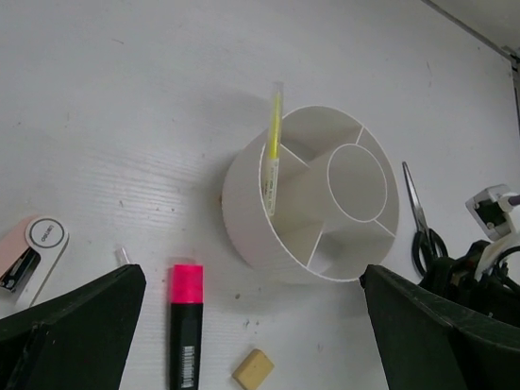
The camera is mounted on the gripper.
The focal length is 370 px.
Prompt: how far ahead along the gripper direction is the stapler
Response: I'd say 0.056 meters.

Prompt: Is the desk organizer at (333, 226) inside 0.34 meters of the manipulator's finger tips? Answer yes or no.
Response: yes

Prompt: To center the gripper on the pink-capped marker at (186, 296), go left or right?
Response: Left.

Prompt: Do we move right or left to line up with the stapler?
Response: From what I can see, left.

